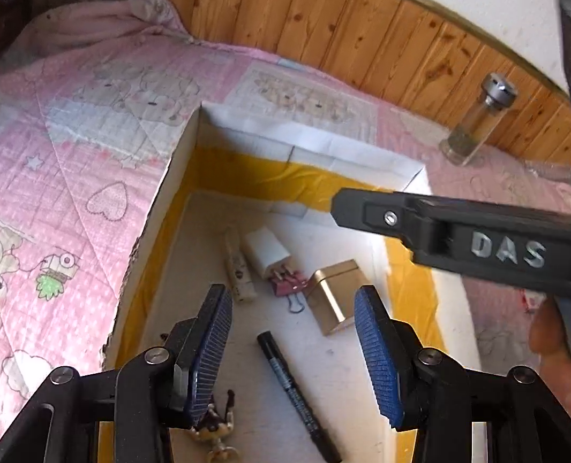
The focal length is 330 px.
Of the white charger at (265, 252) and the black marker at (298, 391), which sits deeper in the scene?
It's the white charger.
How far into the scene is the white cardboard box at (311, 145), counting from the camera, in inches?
That's 11.2 inches.
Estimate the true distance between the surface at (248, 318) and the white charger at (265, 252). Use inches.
Just about 2.5 inches.
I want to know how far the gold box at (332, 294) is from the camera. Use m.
Approximately 0.276 metres.
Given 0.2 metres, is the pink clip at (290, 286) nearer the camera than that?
No.
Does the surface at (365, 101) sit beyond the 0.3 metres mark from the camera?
Yes.
